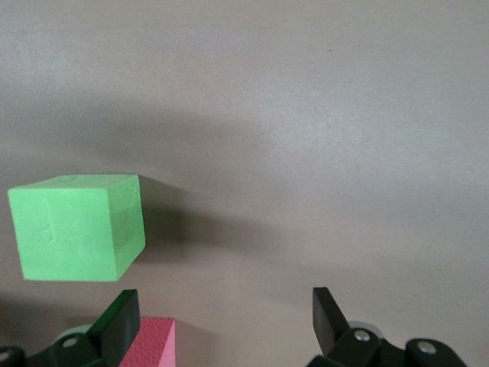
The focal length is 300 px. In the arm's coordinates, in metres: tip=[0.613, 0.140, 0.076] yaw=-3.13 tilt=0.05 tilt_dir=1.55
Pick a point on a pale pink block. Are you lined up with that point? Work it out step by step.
Pale pink block: pixel (151, 349)
Going straight down, the gripper lands at: (232, 241)
Offset right in the picture ≈ -0.061 m
Offset up in the picture ≈ -0.072 m
Picture right, in the arm's axes = (cos(yaw), sin(yaw)) = (cos(-3.13), sin(-3.13)) = (-1.000, -0.012)
Picture up, in the arm's axes = (-sin(yaw), cos(yaw)) = (0.012, -1.000)
Move = offset right * picture right + offset up * picture up = -0.061 * (-1.000, -0.012) + (-0.072) * (0.012, -1.000) = (0.060, 0.073) m
New position = tip + move = (0.613, 0.140) + (0.060, 0.073) = (0.673, 0.213) m
Distance to move = sqrt(0.060^2 + 0.073^2) = 0.094 m
Lined up (within 0.02 m)? 0.094 >= 0.02, so no
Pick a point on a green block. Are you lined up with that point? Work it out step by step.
Green block: pixel (79, 225)
Going straight down, the gripper lands at: (232, 241)
Offset right in the picture ≈ -0.090 m
Offset up in the picture ≈ 0.034 m
Picture right, in the arm's axes = (cos(yaw), sin(yaw)) = (cos(-3.13), sin(-3.13)) = (-1.000, -0.012)
Picture up, in the arm's axes = (-sin(yaw), cos(yaw)) = (0.012, -1.000)
Move = offset right * picture right + offset up * picture up = -0.090 * (-1.000, -0.012) + 0.034 * (0.012, -1.000) = (0.090, -0.033) m
New position = tip + move = (0.613, 0.140) + (0.090, -0.033) = (0.703, 0.107) m
Distance to move = sqrt(0.090^2 + (-0.033)^2) = 0.096 m
Lined up (within 0.02 m)? 0.096 >= 0.02, so no
